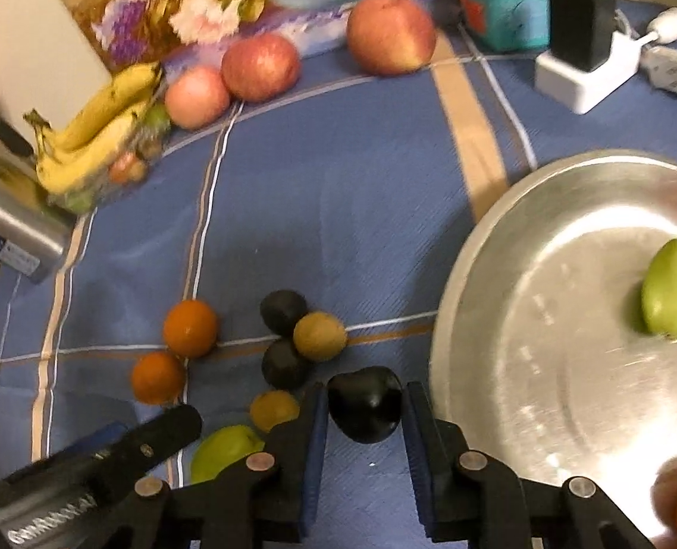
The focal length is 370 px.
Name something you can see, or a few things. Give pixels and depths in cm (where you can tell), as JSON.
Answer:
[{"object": "plastic box", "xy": [122, 172], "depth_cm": 34.3}, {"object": "charger block", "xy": [582, 57], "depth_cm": 17.9}, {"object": "dark plum", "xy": [365, 403], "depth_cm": 11.7}, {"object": "silver plate", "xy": [481, 271], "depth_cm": 15.8}, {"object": "green fruit", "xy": [676, 287]}, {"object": "teal box", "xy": [505, 1], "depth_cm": 21.3}]

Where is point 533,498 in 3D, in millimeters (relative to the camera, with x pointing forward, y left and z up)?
(63, -44, -51)

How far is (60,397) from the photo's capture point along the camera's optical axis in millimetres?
263

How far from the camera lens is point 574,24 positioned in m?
0.161

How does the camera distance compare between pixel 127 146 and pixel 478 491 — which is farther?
pixel 127 146

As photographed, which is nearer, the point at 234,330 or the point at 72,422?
the point at 234,330

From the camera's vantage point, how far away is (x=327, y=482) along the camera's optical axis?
0.532 ft

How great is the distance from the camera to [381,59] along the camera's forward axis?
262 mm

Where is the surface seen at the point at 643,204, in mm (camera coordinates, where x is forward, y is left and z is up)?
(153, -174, 45)

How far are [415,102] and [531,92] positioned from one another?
9.3 centimetres

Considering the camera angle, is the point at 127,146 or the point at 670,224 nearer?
the point at 670,224

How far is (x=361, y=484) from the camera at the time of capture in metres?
0.156

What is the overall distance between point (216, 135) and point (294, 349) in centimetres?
25.1

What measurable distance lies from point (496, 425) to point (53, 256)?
50.5cm

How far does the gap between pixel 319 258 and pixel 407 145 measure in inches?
3.89

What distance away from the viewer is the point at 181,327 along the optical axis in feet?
0.670

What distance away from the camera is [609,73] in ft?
0.620

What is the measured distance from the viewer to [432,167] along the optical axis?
22.0 cm
